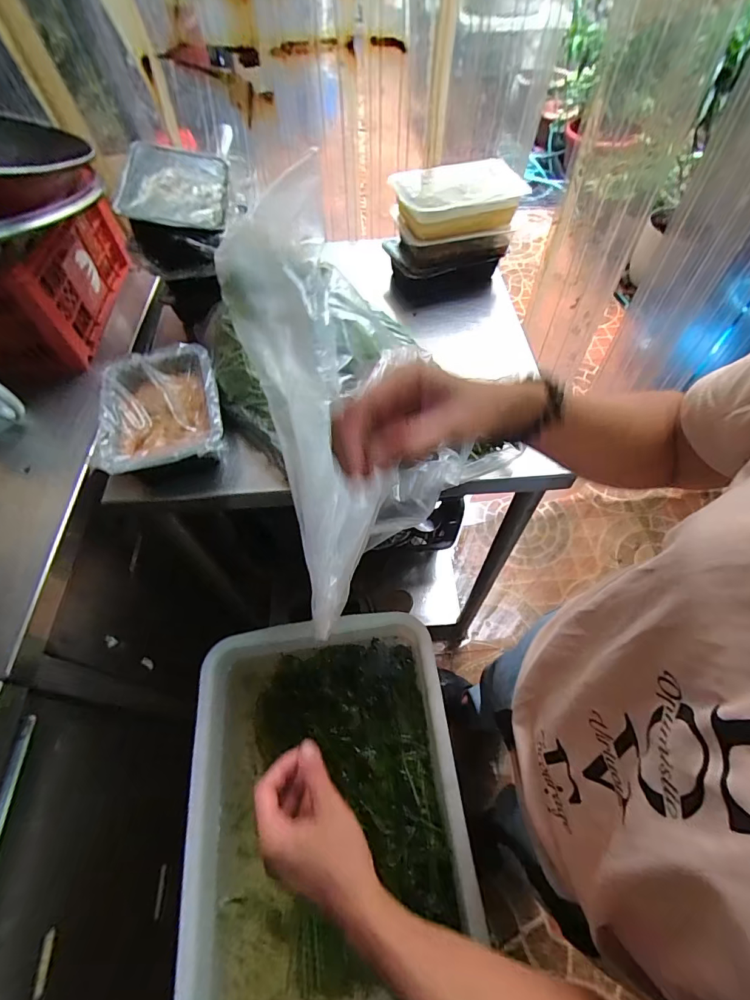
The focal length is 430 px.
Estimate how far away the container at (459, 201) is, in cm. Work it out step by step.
Edge pixels: (397, 210), (529, 190)
Actual size: about 21.3 cm
Size in the image = sqrt((529 - 397)^2 + (210 - 190)^2) = 134 px
Distance = focal length * actual size / size in the image = 430 * 21.3 / 134 = 68.4 cm
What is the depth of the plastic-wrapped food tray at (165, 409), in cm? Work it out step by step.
Edge pixels: (156, 350), (156, 468)
Actual size: about 15.0 cm
Size in the image = 468 - 350 = 118 px
Distance = focal length * actual size / size in the image = 430 * 15.0 / 118 = 54.7 cm
